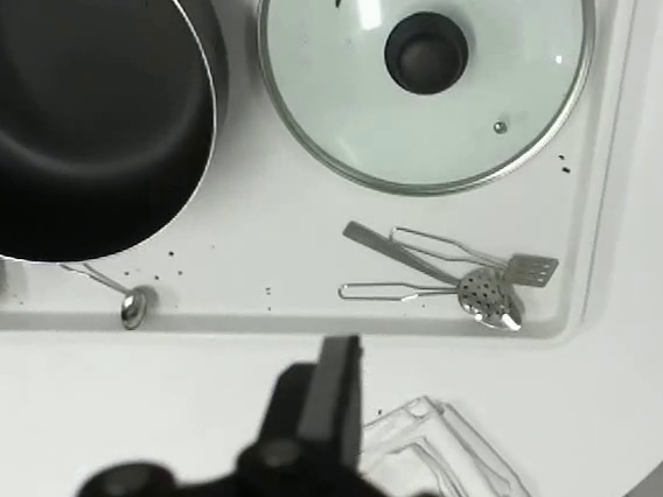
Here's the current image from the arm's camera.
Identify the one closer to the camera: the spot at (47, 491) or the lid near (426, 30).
Looks like the lid near (426, 30).

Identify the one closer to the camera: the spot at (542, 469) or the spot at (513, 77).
Looks like the spot at (513, 77).

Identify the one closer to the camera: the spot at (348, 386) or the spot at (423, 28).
Looks like the spot at (348, 386).

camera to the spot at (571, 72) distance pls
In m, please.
The camera is 0.642 metres from the spot at (571, 72).

